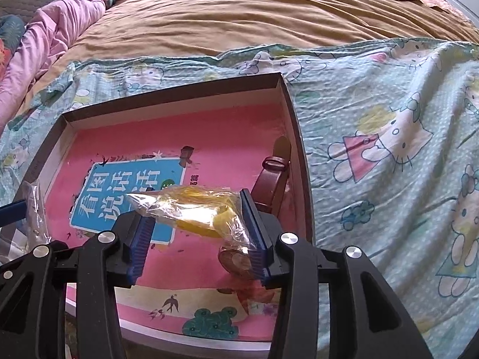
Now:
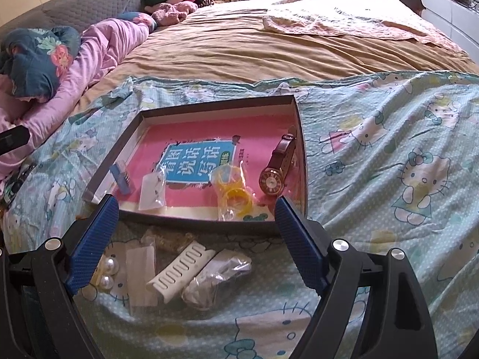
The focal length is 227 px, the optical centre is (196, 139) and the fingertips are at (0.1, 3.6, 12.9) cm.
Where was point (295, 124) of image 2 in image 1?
[284, 122]
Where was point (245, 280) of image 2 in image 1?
out of view
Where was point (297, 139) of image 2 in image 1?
[291, 158]
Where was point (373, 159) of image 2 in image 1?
[419, 195]
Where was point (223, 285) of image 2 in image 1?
out of view
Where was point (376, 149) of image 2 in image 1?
[421, 172]
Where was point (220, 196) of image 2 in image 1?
[158, 268]
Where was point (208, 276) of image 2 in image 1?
out of view
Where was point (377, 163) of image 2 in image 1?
[422, 199]
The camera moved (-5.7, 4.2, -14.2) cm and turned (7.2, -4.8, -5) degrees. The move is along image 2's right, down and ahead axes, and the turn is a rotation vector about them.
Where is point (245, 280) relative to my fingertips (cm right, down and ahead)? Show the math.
Same point in image 1: out of view, so can't triangulate
Estimated depth ≈ 19.1 cm
Right of the camera ≈ 5.0 cm
Down from the camera ≈ 14.1 cm
From the fingertips = (right, down, depth) - fingertips = (5.0, 14.1, 19.1) - (0.1, 3.6, 12.9) = (4.9, 10.5, 6.2) cm
Between the fingers? no
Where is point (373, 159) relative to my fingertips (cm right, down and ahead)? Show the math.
Same point in image 1: (419, 195)
Lens distortion: too large to triangulate
Estimated depth ≈ 22.3 cm
Right of the camera ≈ 22.8 cm
Down from the camera ≈ 2.7 cm
From the fingertips = (right, down, depth) - fingertips = (22.8, 2.7, 22.3) - (0.1, 3.6, 12.9) = (22.7, -0.9, 9.4) cm
Between the fingers? no
